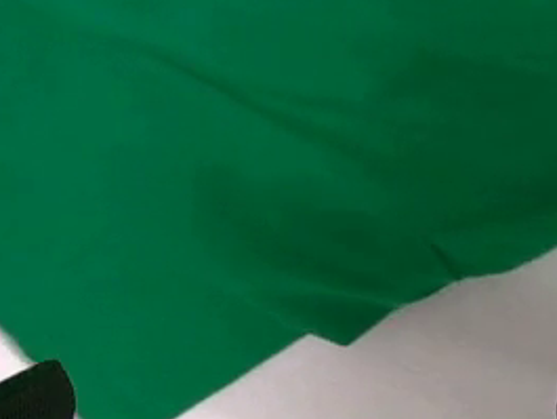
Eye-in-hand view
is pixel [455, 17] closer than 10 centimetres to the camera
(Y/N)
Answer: N
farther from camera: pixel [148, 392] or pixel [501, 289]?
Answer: pixel [148, 392]
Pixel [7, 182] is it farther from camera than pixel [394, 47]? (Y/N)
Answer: Y
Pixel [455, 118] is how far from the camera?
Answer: about 22.0 centimetres
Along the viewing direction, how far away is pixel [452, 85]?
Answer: about 21.7 centimetres
